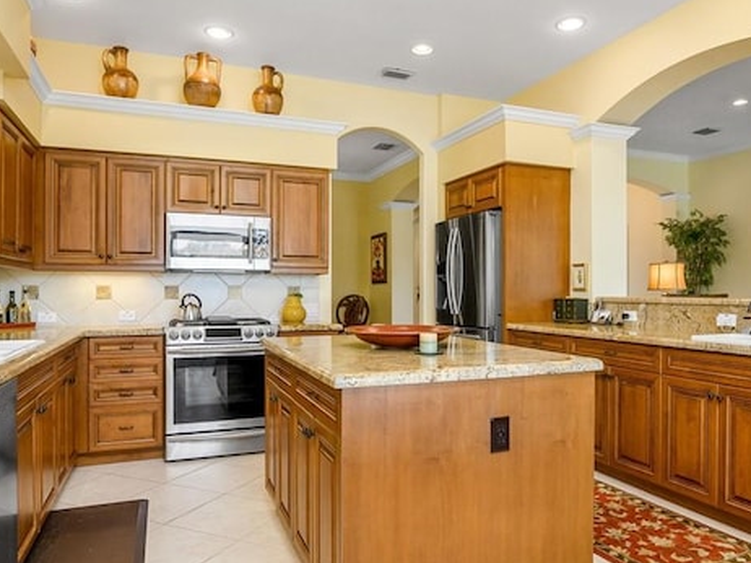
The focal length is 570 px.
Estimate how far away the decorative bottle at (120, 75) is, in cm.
428.1
